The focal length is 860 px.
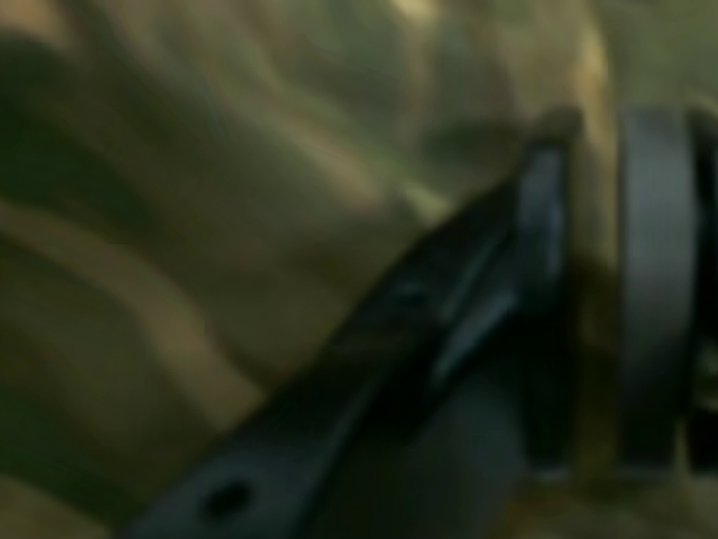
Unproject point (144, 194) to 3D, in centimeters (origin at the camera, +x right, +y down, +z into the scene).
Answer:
(-3.2, -1.2, 15.0)

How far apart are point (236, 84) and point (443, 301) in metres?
0.072

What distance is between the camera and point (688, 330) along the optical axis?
86 millimetres

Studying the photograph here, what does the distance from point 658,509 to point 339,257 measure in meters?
0.070

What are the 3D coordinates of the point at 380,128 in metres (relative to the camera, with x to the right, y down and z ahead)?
(0.004, -0.023, 0.142)

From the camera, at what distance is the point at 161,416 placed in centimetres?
15.4

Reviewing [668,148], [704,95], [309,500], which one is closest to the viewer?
[309,500]

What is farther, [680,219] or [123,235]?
[123,235]

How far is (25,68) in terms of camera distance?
0.490 feet

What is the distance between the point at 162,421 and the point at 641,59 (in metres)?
0.099

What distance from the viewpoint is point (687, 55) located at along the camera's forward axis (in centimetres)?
14.0

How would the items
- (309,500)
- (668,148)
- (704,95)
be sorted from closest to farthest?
(309,500) → (668,148) → (704,95)

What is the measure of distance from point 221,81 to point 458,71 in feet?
0.120

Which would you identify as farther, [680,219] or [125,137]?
[125,137]

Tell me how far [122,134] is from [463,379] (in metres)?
0.086

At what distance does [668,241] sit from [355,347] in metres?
0.033

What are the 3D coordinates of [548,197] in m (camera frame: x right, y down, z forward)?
(0.020, -0.008, 0.090)

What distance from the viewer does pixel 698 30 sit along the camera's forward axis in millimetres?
140

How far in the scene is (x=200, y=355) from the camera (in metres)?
0.152

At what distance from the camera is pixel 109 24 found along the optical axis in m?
0.146

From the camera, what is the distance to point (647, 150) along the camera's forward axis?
91mm

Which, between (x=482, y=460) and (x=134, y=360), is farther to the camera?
(x=134, y=360)

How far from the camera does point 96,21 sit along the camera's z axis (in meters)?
0.147
